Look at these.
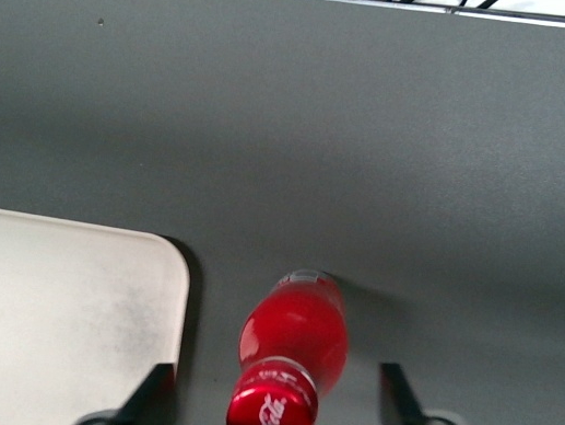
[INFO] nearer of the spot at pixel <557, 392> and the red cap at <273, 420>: The red cap at <273, 420>
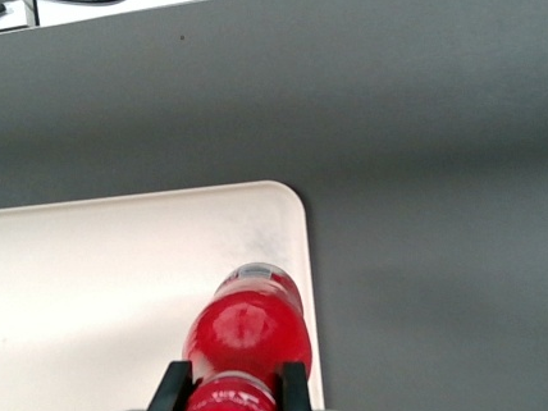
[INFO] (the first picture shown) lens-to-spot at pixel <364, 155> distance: 30 cm
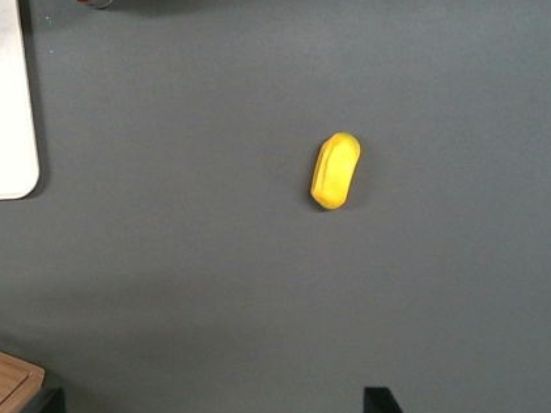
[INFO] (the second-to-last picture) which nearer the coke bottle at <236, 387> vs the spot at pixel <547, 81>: The coke bottle at <236, 387>
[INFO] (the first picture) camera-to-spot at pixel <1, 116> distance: 32 cm
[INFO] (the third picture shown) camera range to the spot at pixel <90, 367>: 61 cm
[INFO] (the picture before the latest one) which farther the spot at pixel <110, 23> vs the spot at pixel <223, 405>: The spot at pixel <110, 23>
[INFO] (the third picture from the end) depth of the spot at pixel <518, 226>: 28 cm
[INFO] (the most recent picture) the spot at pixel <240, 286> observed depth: 60 cm
